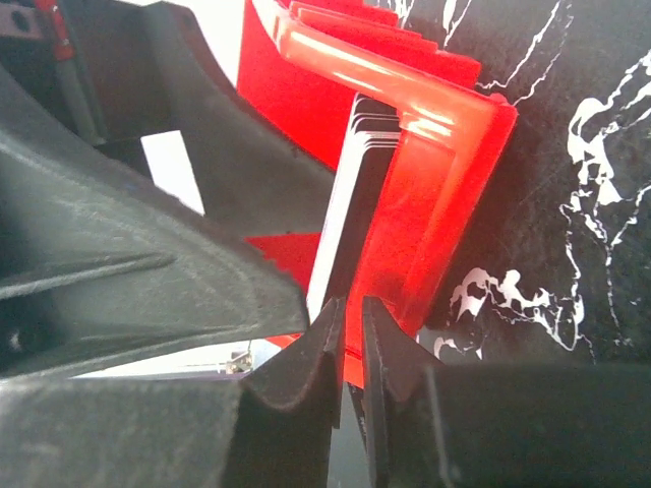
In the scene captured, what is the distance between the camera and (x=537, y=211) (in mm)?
134

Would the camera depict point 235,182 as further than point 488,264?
Yes

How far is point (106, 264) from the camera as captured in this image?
110 millimetres

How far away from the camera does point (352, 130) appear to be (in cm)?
13.2

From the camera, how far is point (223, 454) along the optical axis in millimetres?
38

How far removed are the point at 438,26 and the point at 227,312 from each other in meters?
0.16

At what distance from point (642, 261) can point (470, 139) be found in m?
0.05

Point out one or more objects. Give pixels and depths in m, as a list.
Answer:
- credit cards (349, 183): 0.137 m
- bin wall (425, 203): 0.131 m

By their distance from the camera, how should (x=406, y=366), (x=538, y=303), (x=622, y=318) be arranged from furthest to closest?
(x=538, y=303), (x=622, y=318), (x=406, y=366)

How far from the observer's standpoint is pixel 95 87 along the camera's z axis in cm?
15.5

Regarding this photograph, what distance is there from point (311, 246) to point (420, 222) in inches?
3.52

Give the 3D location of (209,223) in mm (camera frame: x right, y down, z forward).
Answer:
(-28, -5, 108)

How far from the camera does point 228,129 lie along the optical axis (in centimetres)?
18.3

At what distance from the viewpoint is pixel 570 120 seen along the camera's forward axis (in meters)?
0.12

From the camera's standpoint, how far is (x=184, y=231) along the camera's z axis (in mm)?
104

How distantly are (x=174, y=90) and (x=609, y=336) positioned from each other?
0.18 m

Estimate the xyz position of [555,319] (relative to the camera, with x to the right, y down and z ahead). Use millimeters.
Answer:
(68, 22, 125)

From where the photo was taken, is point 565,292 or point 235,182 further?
point 235,182
